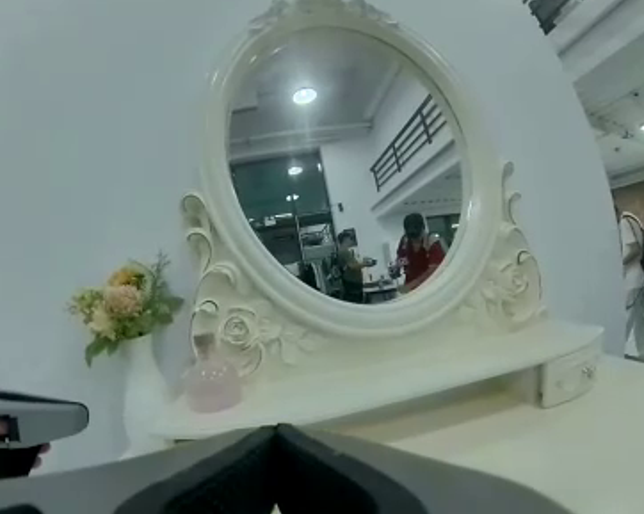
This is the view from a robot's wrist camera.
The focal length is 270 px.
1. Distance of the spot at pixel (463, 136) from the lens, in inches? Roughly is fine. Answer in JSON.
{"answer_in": 20}
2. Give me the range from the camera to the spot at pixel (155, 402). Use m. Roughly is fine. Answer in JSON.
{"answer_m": 0.32}
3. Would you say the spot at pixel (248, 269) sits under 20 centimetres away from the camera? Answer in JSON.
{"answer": false}
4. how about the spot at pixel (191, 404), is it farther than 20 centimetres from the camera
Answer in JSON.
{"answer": true}
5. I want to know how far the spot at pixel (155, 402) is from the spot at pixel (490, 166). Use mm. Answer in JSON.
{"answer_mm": 717}
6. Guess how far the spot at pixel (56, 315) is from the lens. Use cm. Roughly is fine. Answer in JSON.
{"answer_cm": 37}
